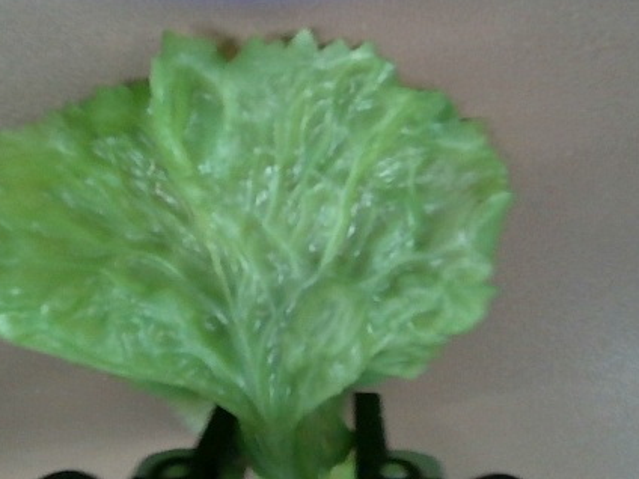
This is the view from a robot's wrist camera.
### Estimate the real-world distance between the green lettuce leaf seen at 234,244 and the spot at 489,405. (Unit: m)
0.10 m

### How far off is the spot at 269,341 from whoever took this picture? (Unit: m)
0.12 m

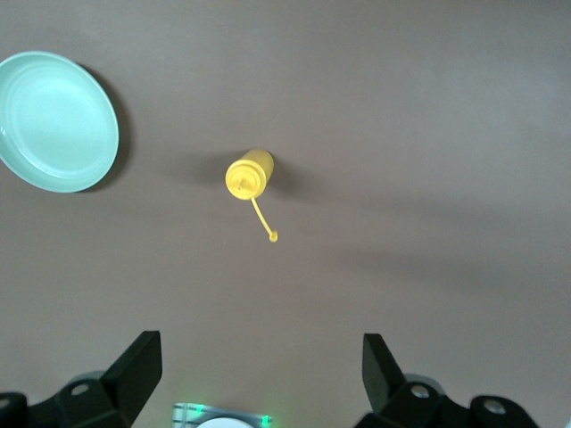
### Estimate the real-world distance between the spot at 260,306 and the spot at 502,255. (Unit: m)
0.42 m

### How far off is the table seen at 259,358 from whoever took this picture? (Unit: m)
0.64 m

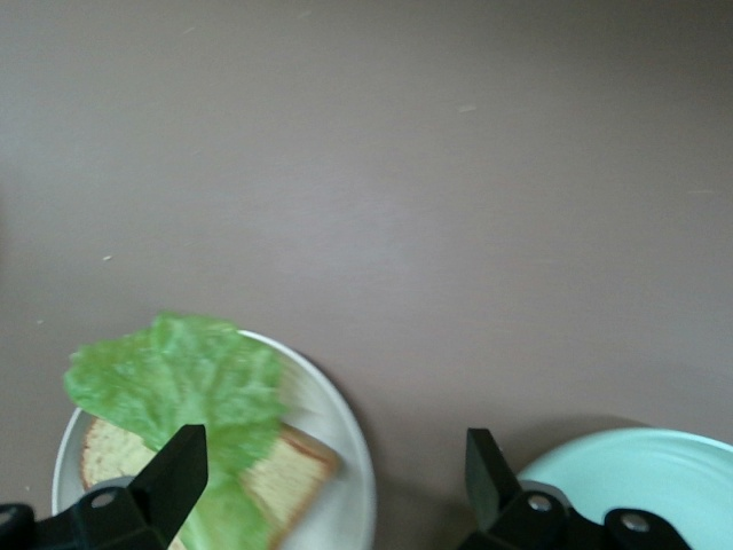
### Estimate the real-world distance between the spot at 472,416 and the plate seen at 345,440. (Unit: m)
0.08 m

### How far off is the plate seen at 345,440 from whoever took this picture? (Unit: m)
0.26 m

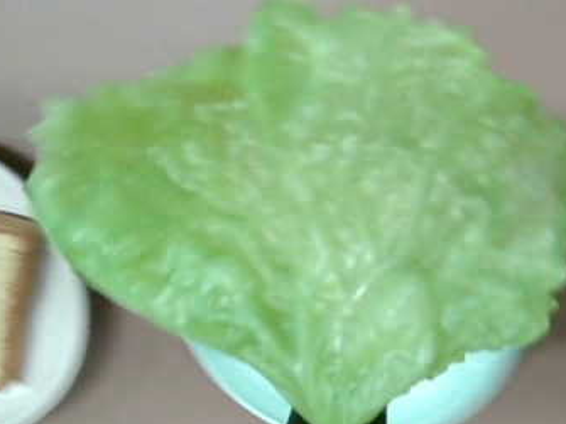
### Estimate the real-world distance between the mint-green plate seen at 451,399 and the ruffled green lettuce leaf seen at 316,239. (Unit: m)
0.28 m

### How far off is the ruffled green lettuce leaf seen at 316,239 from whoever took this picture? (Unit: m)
0.13 m

